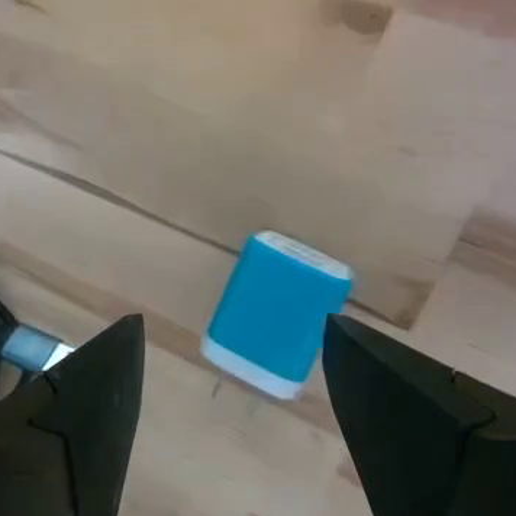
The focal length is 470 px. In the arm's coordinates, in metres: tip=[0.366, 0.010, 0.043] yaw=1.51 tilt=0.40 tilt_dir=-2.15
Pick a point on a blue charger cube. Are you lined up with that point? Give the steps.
Blue charger cube: at (289, 287)
Going straight down, the gripper lands at: (277, 298)
Error right in the picture ≈ 0.004 m
Error up in the picture ≈ 0.003 m
Picture right, in the arm's axes = (cos(yaw), sin(yaw)) = (cos(1.51), sin(1.51)) = (0.061, 0.998)
Picture up, in the arm's axes = (-sin(yaw), cos(yaw)) = (-0.998, 0.061)
Move = error right · picture right + error up · picture up = 0.004 · (0.061, 0.998) + 0.003 · (-0.998, 0.061) = (-0.003, 0.004) m
New position = tip + move = (0.366, 0.010) + (-0.003, 0.004) = (0.363, 0.014) m
Distance to move = √((-0.003)² + 0.004²) = 0.005 m
Lined up (within 0.02 m)? 0.005 < 0.02, so yes
